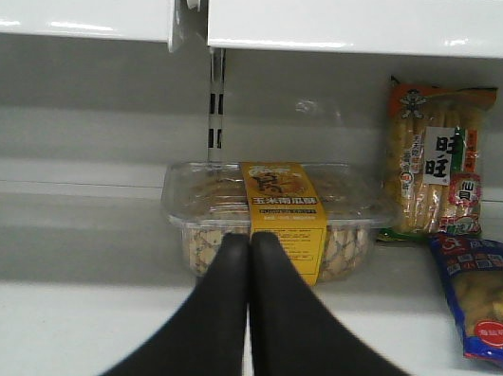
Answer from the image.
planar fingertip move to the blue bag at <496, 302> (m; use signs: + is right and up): [0.228, -0.217]
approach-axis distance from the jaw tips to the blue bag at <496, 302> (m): 0.248
